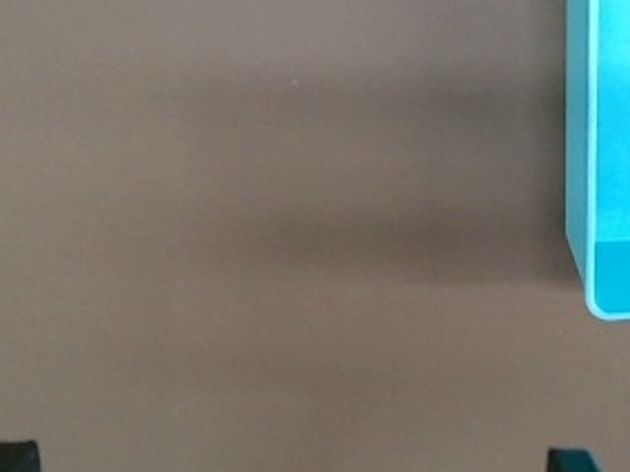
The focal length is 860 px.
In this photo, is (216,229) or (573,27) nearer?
(573,27)

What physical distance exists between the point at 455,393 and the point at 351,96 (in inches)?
9.08

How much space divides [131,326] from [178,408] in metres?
0.072

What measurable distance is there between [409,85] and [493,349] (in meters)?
0.200

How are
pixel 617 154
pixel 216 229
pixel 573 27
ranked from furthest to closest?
pixel 216 229, pixel 617 154, pixel 573 27

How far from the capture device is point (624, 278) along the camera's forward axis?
53.4cm

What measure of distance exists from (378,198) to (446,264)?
6.8cm

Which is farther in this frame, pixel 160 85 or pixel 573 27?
pixel 160 85

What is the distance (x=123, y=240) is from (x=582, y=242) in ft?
1.015

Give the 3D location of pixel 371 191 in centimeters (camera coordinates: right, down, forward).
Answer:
(3.9, -3.1, 58.4)

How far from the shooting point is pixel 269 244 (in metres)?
0.602

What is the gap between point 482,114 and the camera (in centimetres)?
56.1

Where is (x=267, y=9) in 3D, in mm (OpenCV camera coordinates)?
(-31, -147, 548)

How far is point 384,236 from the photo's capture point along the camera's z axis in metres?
0.594

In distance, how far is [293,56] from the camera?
0.557 metres

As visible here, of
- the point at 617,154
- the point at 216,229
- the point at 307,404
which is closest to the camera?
the point at 617,154

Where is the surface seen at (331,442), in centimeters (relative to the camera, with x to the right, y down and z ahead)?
(1.3, 15.1, 65.1)

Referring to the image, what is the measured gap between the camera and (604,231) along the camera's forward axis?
0.582 metres

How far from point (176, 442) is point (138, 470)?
3.9cm

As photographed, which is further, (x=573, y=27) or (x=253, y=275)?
(x=253, y=275)

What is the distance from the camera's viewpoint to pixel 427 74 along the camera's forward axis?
555mm

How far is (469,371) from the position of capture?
62.4cm

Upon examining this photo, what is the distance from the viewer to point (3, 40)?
0.566 m
